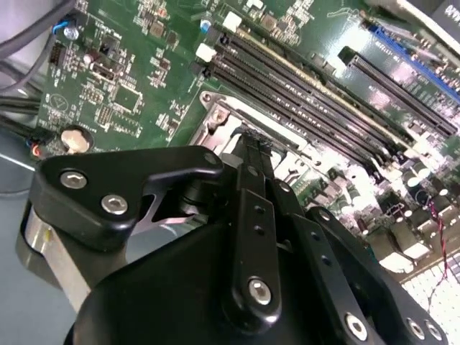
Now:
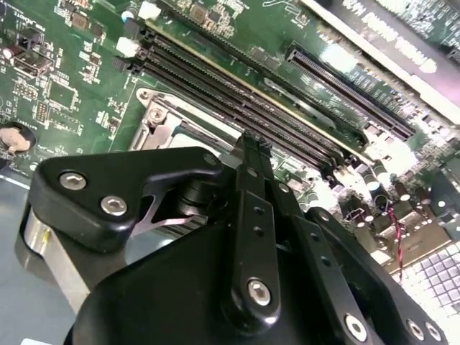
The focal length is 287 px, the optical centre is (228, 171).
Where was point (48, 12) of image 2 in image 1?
[127, 21]
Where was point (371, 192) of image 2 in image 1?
[410, 188]
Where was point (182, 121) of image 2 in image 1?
[242, 123]
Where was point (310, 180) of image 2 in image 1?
[353, 177]
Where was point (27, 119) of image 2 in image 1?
[89, 122]
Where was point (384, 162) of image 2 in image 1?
[424, 159]
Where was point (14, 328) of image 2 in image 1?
hidden
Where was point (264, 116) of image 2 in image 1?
[318, 117]
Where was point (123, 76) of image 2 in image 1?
[190, 80]
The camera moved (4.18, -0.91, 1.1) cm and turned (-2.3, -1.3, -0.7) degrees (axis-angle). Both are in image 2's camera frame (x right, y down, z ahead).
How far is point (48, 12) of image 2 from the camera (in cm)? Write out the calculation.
In image 1: (127, 21)
Lens distortion: small
With the camera's turn undone = (127, 21) rotated by (2.3, 1.3, 0.7) degrees = (134, 6)
Shift in x = 134 − 48 = 86 px
Pixels from centre = 134 − 228 = -94 px
Depth = (focal length × move right − pixels from centre × move ahead) ÷ shift = (287 × 4.18 − (-94) × 1.1) ÷ 86 = (1199.66 − (-103.4)) ÷ 86 = 1303.06 ÷ 86 = 15.2 cm
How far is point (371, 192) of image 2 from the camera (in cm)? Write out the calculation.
In image 1: (410, 188)
Lens distortion: small
With the camera's turn undone = (410, 188) rotated by (2.3, 1.3, 0.7) degrees = (419, 179)
Shift in x = 419 − 371 = 48 px
Pixels from centre = 419 − 228 = 191 px
Depth = (focal length × move right − pixels from centre × move ahead) ÷ shift = (287 × 4.18 − 191 × 1.1) ÷ 48 = (1199.66 − 210.1) ÷ 48 = 989.56 ÷ 48 = 20.6 cm
